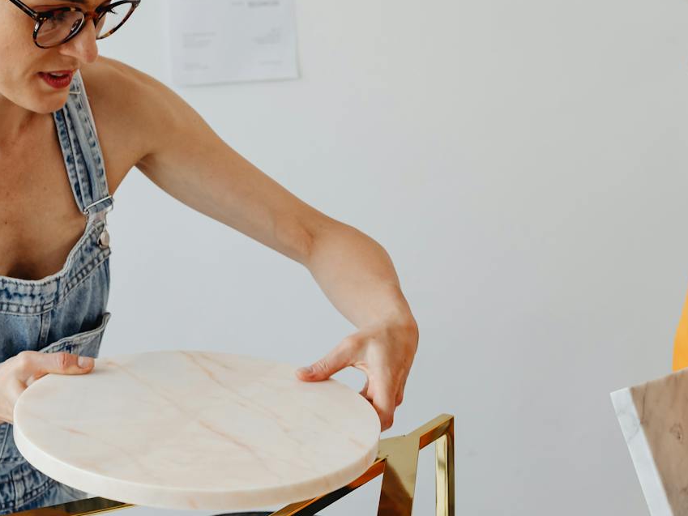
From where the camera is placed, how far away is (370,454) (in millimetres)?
1084

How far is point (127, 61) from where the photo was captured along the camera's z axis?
2.66 metres

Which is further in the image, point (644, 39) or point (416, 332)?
point (644, 39)

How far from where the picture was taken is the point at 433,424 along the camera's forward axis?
1.39 metres

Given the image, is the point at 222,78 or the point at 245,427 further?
the point at 222,78

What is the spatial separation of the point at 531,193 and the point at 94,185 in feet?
5.18

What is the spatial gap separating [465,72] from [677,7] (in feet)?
1.77

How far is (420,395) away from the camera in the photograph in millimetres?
2943

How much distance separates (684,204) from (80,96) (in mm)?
1888

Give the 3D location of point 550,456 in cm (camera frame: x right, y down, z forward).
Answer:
(52, 50, 310)

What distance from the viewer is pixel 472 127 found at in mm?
2875

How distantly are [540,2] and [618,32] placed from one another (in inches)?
8.3

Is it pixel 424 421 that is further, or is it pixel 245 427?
pixel 424 421

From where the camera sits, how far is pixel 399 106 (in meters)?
2.82

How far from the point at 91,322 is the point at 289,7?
1303mm

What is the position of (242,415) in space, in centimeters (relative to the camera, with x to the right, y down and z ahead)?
(-9, 15, 114)

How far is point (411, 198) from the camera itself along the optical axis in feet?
9.41

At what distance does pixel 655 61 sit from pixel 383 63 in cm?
67

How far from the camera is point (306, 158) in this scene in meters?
2.79

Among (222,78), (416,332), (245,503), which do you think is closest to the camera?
(245,503)

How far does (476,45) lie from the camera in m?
2.84

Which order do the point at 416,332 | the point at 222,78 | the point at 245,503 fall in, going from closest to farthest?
the point at 245,503, the point at 416,332, the point at 222,78

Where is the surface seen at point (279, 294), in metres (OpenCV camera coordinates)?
(-0.15, 0.08, 2.84)
